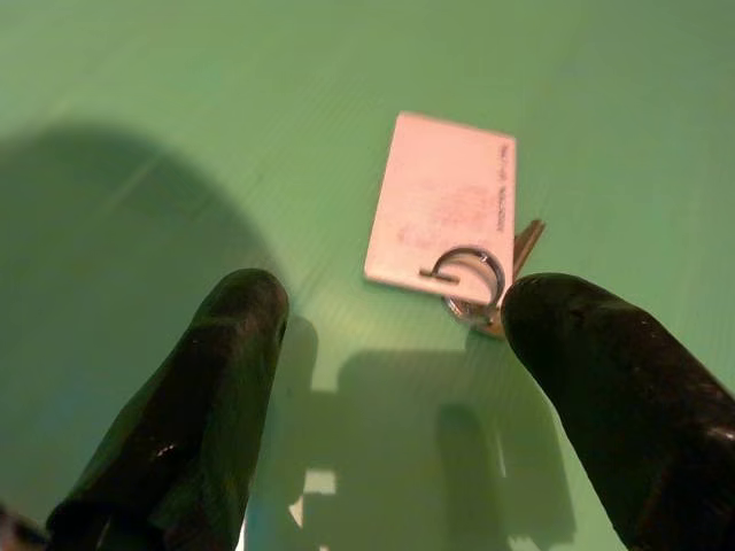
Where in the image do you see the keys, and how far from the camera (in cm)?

<493, 281>, 15.1 cm

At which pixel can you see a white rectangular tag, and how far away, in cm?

<447, 214>, 16.5 cm

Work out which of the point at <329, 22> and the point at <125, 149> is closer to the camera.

The point at <125, 149>

